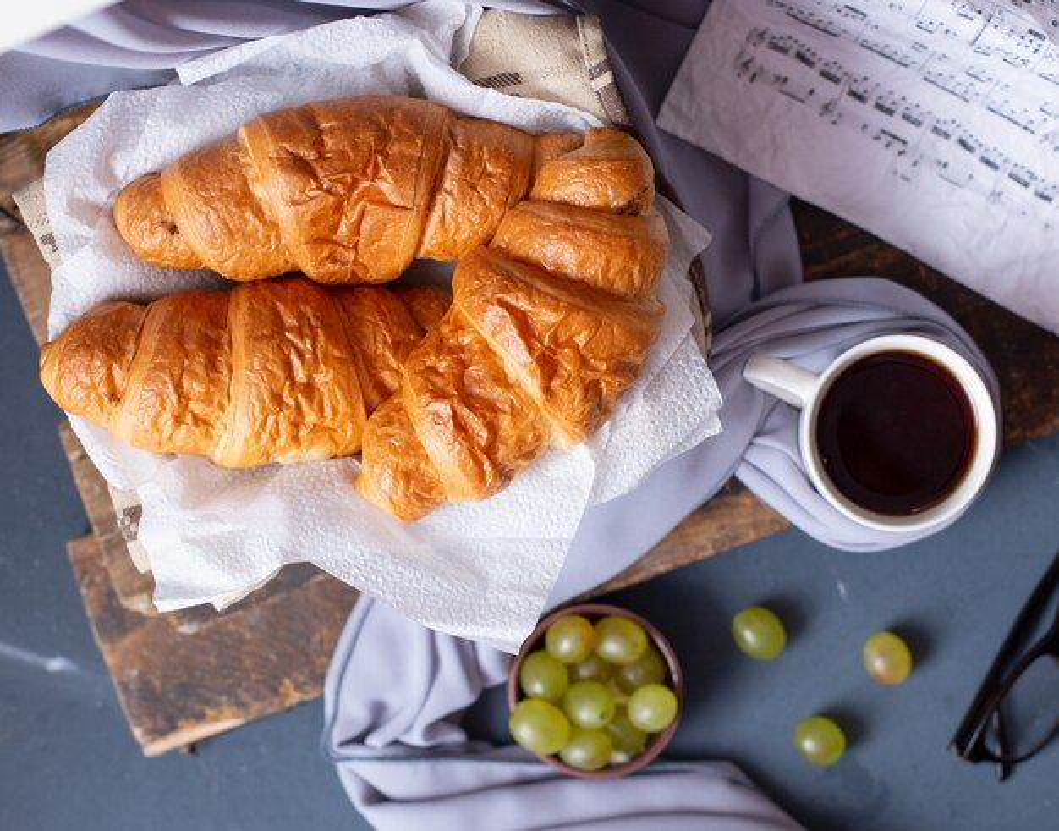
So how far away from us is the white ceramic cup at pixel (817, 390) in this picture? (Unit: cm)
The white ceramic cup at pixel (817, 390) lies at roughly 56.3 centimeters from the camera.
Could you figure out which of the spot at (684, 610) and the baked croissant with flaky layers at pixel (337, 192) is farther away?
In this photo, of the spot at (684, 610) and the baked croissant with flaky layers at pixel (337, 192), the more distant one is the spot at (684, 610).
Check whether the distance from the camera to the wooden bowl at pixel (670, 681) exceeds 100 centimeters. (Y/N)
N
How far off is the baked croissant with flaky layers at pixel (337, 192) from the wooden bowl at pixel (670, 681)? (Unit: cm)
The distance separating the wooden bowl at pixel (670, 681) and the baked croissant with flaky layers at pixel (337, 192) is roughly 25.4 centimeters.
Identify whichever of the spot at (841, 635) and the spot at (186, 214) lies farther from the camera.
Of the spot at (841, 635) and the spot at (186, 214), the one farther from the camera is the spot at (841, 635).
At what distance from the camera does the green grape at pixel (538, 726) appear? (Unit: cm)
The camera sees the green grape at pixel (538, 726) at a depth of 63.3 centimeters.
